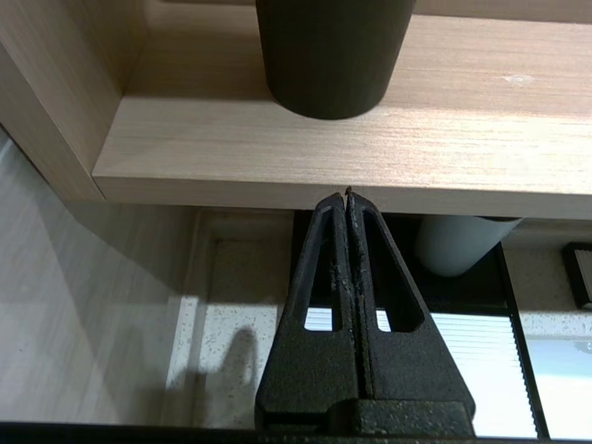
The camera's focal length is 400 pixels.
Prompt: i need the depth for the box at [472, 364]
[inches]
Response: 14 in

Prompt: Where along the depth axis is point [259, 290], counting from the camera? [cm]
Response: 46 cm

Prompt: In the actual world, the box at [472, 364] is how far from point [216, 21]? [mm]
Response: 338 mm

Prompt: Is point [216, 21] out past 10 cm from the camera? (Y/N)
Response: Y

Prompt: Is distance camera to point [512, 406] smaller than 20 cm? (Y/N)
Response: N

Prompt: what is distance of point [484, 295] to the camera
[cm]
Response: 39 cm

